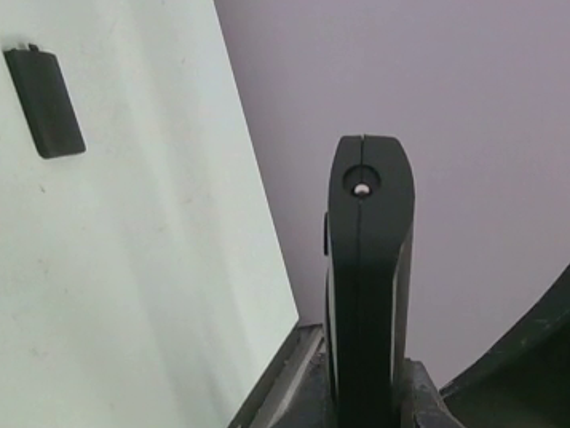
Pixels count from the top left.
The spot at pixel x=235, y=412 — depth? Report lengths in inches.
20.3 in

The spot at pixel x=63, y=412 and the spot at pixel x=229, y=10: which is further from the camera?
the spot at pixel x=229, y=10

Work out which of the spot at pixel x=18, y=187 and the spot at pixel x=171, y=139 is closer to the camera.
the spot at pixel x=18, y=187

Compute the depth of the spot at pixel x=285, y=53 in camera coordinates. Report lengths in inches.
29.7 in

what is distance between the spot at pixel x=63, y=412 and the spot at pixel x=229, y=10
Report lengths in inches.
21.6 in

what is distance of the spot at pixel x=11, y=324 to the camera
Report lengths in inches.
12.0 in

